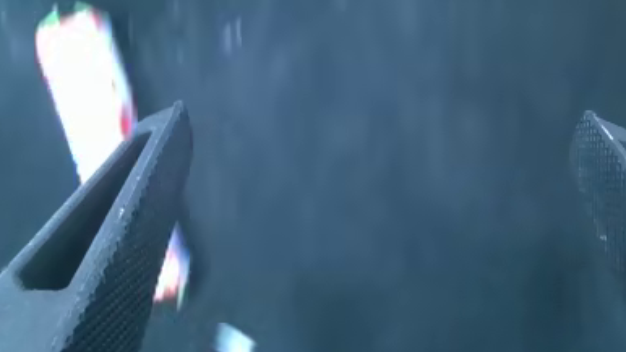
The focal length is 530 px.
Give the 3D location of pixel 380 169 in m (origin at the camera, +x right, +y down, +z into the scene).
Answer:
(0.031, -0.003, 0.237)

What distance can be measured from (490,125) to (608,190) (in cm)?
12.4

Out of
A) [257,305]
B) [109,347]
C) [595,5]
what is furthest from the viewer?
[257,305]

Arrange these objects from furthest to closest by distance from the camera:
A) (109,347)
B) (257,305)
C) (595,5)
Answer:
(257,305) > (595,5) > (109,347)

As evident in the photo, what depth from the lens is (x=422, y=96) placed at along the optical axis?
0.229 meters

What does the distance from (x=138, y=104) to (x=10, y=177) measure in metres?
0.076

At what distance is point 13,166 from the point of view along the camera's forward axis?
26.2cm

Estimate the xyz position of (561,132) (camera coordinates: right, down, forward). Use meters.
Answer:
(0.108, -0.019, 0.222)

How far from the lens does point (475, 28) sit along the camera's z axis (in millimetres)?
222

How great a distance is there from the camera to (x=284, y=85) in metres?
0.237

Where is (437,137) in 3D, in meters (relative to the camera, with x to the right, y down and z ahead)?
(0.055, -0.017, 0.231)

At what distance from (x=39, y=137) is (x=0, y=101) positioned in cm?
2.6

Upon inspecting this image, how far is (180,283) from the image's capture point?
0.848ft

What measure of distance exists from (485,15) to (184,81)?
0.138m

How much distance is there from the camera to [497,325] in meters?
0.236

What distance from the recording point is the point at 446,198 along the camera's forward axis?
234 millimetres

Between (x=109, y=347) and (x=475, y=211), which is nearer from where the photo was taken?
(x=109, y=347)

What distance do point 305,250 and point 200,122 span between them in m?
0.077

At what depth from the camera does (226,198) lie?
0.817ft

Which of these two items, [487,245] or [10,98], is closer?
[487,245]

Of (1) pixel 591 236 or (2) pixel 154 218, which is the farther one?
(1) pixel 591 236

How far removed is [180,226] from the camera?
0.254m

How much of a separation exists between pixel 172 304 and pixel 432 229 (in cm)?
12.9
